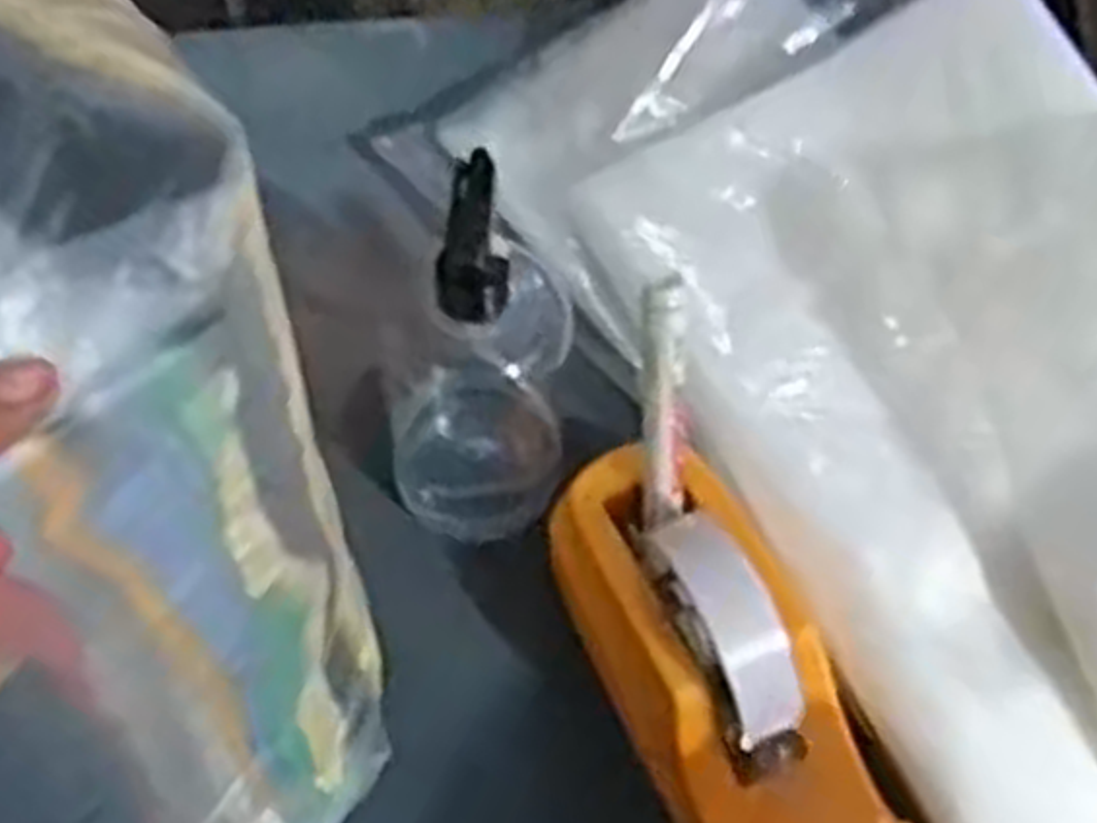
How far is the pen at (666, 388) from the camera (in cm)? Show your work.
Edge pixels: (663, 277), (663, 525)
True span across the view ≈ 9.1 cm
Span in pixels = 525 - 277 = 248 px
Focal length ≈ 1530 px
Distance from the camera = focal length · true span / span in pixels = 1530 · 9.1 / 248 = 56.1 cm
